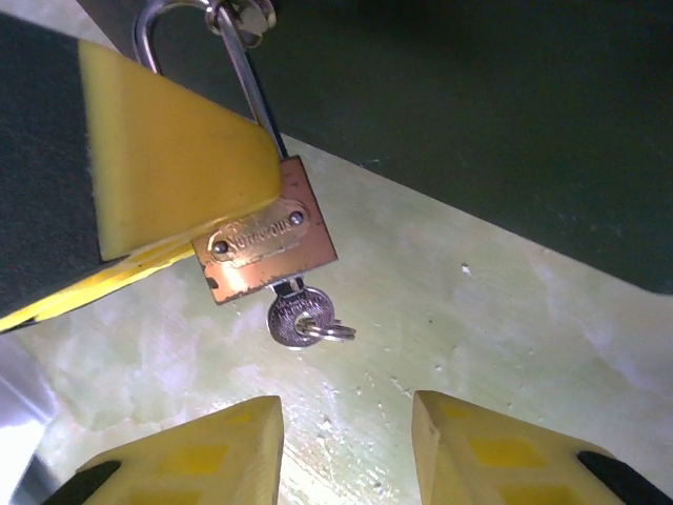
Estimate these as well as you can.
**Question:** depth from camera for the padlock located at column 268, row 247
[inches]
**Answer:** 3.5 inches.

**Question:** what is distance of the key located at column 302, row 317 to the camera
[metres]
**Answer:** 0.098 metres.

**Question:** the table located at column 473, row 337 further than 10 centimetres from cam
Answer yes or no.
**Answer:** Yes.

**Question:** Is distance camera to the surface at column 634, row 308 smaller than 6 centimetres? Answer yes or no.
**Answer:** No.

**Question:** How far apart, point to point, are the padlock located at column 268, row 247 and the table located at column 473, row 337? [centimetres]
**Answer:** 8.5 centimetres.

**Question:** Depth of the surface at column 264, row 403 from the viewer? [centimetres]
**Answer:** 8.5 centimetres.

